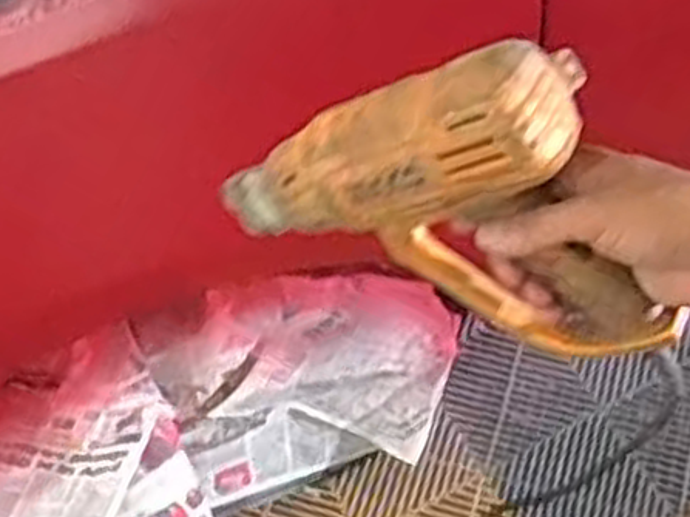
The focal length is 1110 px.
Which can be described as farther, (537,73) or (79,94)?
(79,94)

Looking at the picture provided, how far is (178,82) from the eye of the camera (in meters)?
0.910

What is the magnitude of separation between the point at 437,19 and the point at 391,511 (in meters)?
0.851

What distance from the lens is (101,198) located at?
0.994 m

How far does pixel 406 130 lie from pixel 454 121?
3.0 centimetres

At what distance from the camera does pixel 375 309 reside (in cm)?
120.1

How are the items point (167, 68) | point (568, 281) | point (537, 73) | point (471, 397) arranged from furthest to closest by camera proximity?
point (471, 397) → point (167, 68) → point (568, 281) → point (537, 73)

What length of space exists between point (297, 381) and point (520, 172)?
2.499 feet

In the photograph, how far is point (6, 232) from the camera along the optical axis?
995 millimetres

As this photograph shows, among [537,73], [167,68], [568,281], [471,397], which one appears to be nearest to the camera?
[537,73]

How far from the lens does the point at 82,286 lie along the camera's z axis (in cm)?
105.0

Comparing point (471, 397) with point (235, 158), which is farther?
point (471, 397)

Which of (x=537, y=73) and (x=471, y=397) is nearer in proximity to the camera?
(x=537, y=73)

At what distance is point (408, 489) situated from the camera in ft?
5.166

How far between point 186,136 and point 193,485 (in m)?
0.551

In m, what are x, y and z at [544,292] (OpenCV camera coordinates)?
(0.110, 0.019, 0.602)

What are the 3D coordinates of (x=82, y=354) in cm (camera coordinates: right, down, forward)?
(-24.8, 9.1, 110.4)

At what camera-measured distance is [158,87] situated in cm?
91.0

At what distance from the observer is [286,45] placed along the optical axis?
2.967 feet

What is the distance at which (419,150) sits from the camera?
0.555 metres

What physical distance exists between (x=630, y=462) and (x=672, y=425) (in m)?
0.082

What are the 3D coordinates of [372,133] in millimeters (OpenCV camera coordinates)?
(15, -65, 573)

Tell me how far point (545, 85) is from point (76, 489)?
2.803 ft
